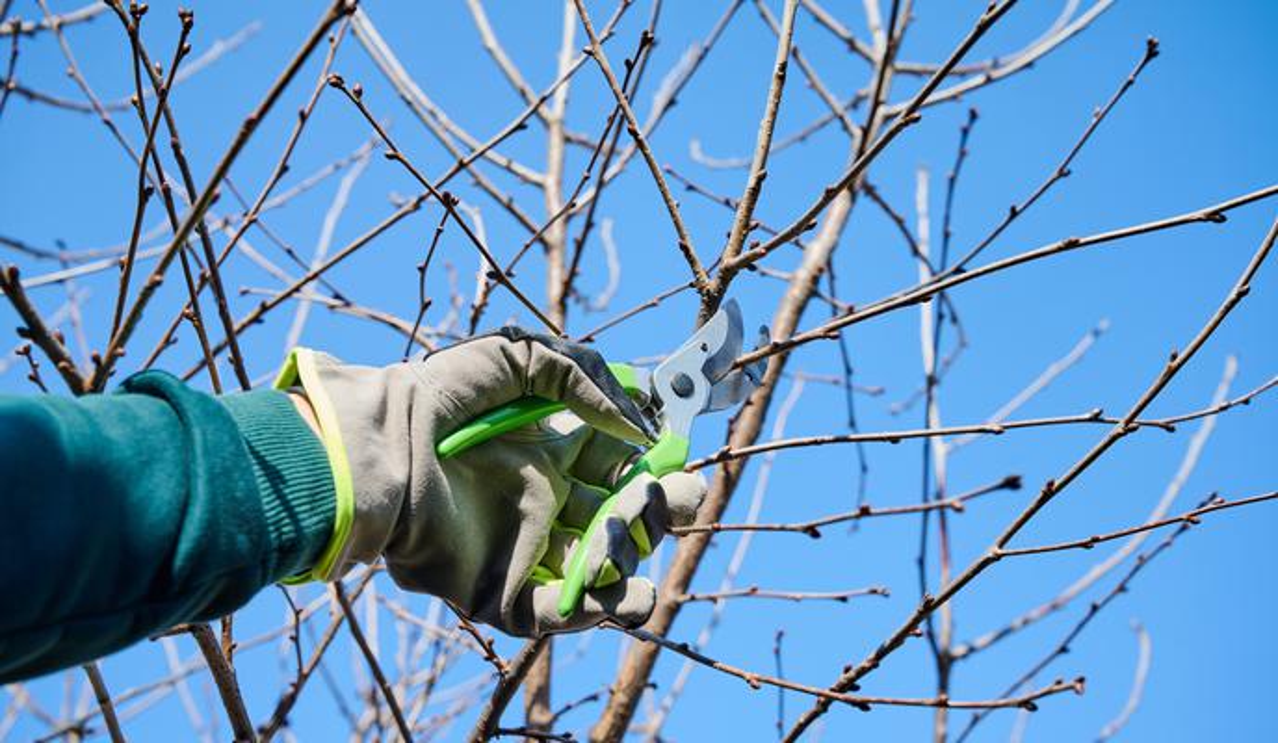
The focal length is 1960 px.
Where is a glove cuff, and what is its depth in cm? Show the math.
Location: (337, 463)
Edges: (309, 350), (337, 576)
Apparent size = sqrt((337 - 309)^2 + (576 - 350)^2) = 228 px
True size: about 10.1 cm
Depth = focal length * true size / apparent size = 1960 * 10.1 / 228 = 86.8 cm
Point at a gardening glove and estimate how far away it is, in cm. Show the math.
Location: (489, 482)
Edges: (277, 385), (656, 541)
Apparent size = sqrt((656 - 277)^2 + (541 - 385)^2) = 410 px
True size: about 19.6 cm
Depth = focal length * true size / apparent size = 1960 * 19.6 / 410 = 93.7 cm
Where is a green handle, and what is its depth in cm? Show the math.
Location: (519, 417)
Edges: (435, 448), (634, 372)
Apparent size = sqrt((634 - 435)^2 + (448 - 372)^2) = 213 px
True size: about 10.2 cm
Depth = focal length * true size / apparent size = 1960 * 10.2 / 213 = 93.9 cm
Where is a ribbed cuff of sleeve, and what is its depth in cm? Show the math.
Location: (286, 478)
Edges: (262, 391), (309, 569)
Apparent size = sqrt((309 - 262)^2 + (569 - 391)^2) = 184 px
True size: about 7.9 cm
Depth = focal length * true size / apparent size = 1960 * 7.9 / 184 = 84.2 cm
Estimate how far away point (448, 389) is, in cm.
92.0
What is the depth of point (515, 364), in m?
0.94
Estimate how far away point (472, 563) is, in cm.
94.0
